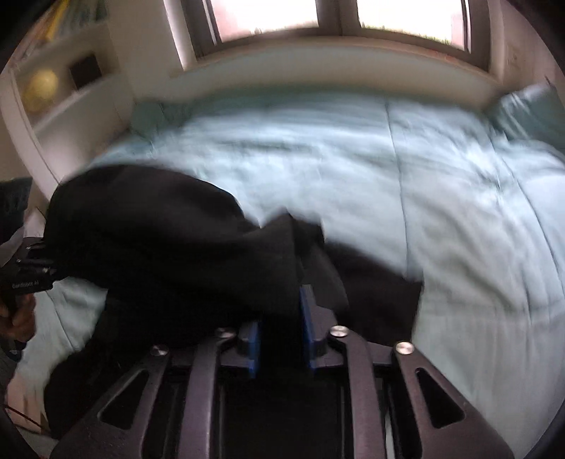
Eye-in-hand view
Between the surface at (x=346, y=96) and the bed @ (x=388, y=169), the one closer to the camera is the bed @ (x=388, y=169).
The Euclidean distance from the surface at (x=312, y=320) to the surface at (x=382, y=192) measures thirty-two centimetres.
The estimated depth of the surface at (x=382, y=192) from the camera is thirty-three centimetres.
Given the surface at (x=399, y=188) and the surface at (x=209, y=53), the farther one from the lens is the surface at (x=209, y=53).
